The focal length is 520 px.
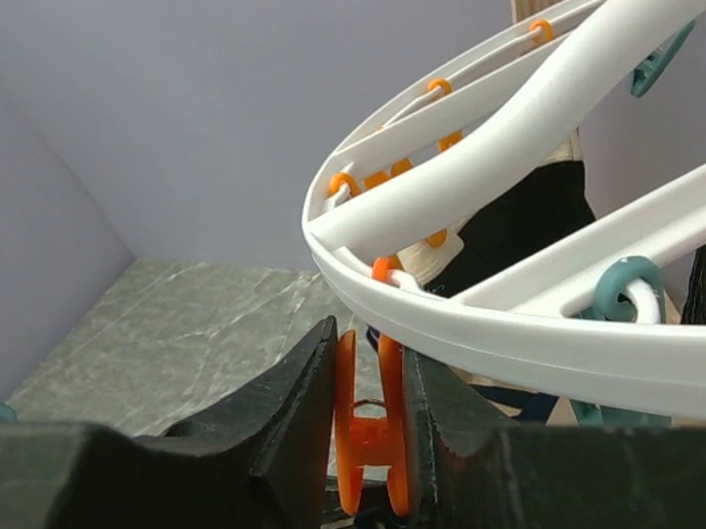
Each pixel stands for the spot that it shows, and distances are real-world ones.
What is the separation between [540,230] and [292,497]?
0.281 m

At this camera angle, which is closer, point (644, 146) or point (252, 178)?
point (644, 146)

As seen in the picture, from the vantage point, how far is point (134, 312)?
0.957 metres

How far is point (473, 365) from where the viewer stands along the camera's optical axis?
115mm

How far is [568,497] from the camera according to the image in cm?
2.9

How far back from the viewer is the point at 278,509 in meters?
0.078

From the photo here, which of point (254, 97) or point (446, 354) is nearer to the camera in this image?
point (446, 354)

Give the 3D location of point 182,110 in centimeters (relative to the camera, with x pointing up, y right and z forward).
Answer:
(21.9, -24.2, 75.7)

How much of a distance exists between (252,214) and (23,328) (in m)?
0.458

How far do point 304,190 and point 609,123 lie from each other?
1.374 ft

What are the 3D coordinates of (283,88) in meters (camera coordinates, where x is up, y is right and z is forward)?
(0.221, -0.086, 0.658)

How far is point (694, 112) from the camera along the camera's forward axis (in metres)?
0.474

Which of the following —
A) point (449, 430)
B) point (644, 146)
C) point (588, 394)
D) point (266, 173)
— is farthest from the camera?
point (266, 173)

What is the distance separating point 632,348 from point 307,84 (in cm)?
60.5

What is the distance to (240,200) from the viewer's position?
0.843 m

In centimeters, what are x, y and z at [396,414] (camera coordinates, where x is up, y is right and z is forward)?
(-4.0, 1.2, 13.7)

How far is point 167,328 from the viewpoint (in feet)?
2.931

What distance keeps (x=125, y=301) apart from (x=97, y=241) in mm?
146

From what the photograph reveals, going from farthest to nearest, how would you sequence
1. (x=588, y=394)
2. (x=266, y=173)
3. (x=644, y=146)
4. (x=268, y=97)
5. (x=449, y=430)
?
(x=266, y=173)
(x=268, y=97)
(x=644, y=146)
(x=588, y=394)
(x=449, y=430)

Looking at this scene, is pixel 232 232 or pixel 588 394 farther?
pixel 232 232

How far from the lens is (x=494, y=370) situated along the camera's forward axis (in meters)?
0.112

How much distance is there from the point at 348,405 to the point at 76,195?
3.347 ft

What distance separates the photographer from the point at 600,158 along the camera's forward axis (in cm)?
53.9
